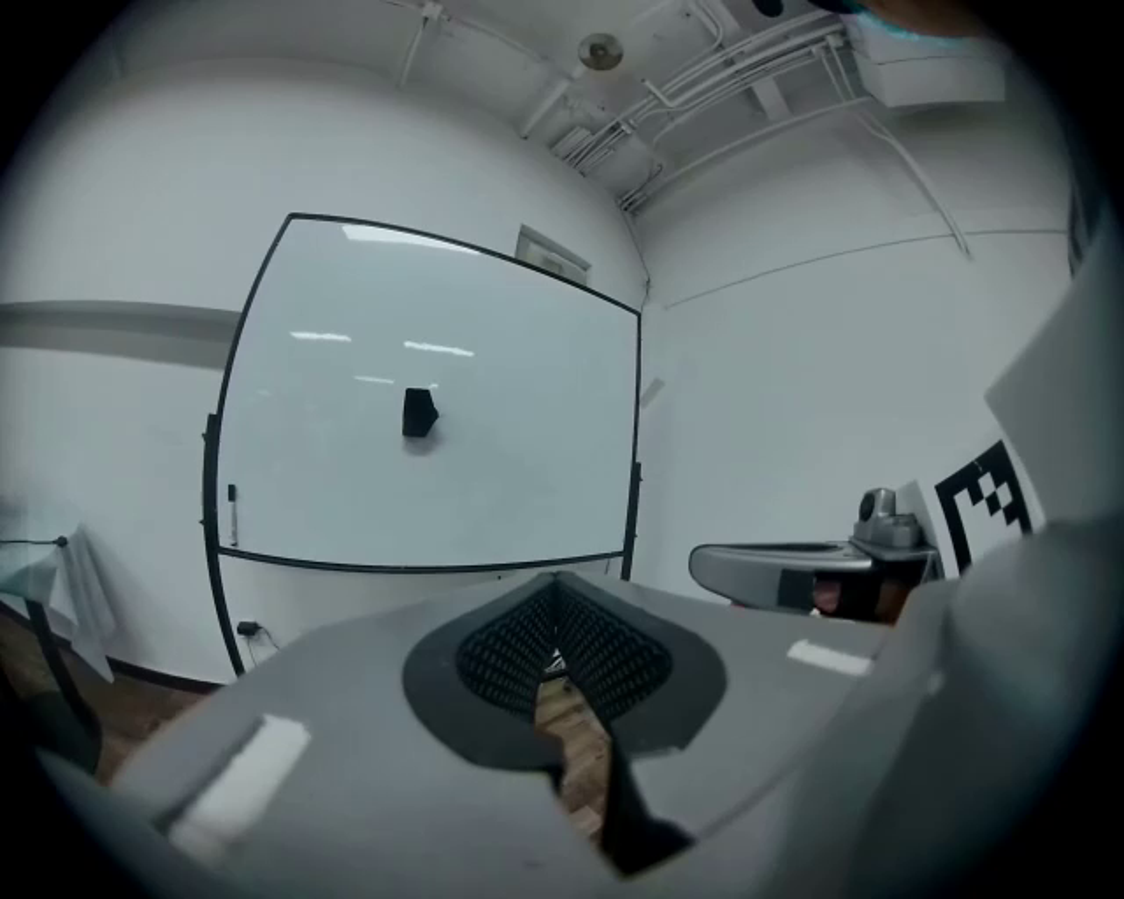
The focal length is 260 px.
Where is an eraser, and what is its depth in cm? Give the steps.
Position in the image: (418, 415)
Edge pixels: (420, 388), (420, 438)
Size in the image = 438 - 388 = 50 px
True size ~ 11.1 cm
Distance from the camera = focal length * true size / size in the image = 260 * 11.1 / 50 = 57.7 cm
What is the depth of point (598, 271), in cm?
138.1
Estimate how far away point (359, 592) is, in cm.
66.7
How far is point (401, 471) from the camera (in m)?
0.559
